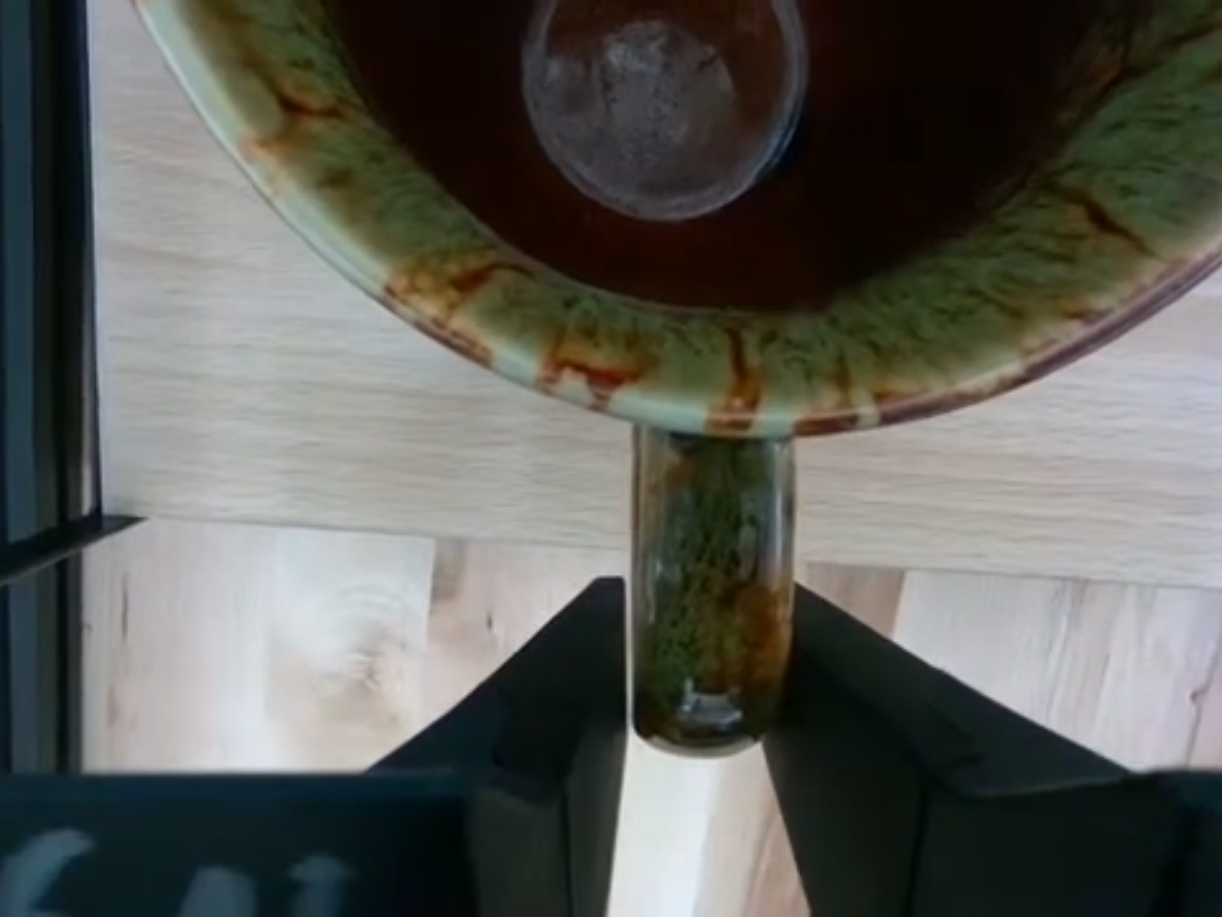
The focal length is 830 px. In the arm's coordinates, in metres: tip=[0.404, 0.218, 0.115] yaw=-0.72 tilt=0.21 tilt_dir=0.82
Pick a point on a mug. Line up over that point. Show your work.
Mug: at (1218, 113)
Spot straight below the gripper: (682, 611)
Error right in the image ≈ 0.040 m
Error up in the image ≈ 0.053 m
Image right, in the arm's axes = (cos(yaw), sin(yaw)) = (cos(-0.72), sin(-0.72)) = (0.752, -0.659)
Image up, in the arm's axes = (-sin(yaw), cos(yaw)) = (0.659, 0.752)
Move = error right × image right + error up × image up = 0.040 × (0.752, -0.659) + 0.053 × (0.659, 0.752) = (0.065, 0.013) m
Goal = tip + move = (0.404, 0.218) + (0.065, 0.013) = (0.469, 0.231) m
Distance to move = √(0.065² + 0.013²) = 0.066 m
Lined up before the move (within 0.02 m)? 0.066 ≥ 0.02, so no
